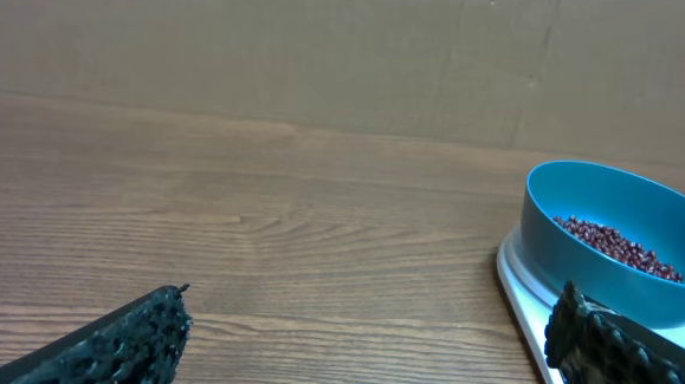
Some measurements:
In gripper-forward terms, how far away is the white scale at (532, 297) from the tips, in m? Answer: 0.166 meters in the pointing direction.
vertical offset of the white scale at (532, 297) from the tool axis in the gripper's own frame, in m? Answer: You'd move 0.157 meters down.
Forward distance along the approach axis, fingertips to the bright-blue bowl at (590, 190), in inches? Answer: It's 10.6 inches.
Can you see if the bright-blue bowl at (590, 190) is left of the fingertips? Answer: No
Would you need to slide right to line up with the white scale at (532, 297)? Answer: Yes
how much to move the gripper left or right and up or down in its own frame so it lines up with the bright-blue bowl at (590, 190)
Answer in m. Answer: It's 0.218 meters right and 0.115 meters down.
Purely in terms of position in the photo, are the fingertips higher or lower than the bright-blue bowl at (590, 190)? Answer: In the photo, the fingertips appear lower than the bright-blue bowl at (590, 190).
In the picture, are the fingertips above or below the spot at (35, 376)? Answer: In the picture, the fingertips are above the spot at (35, 376).
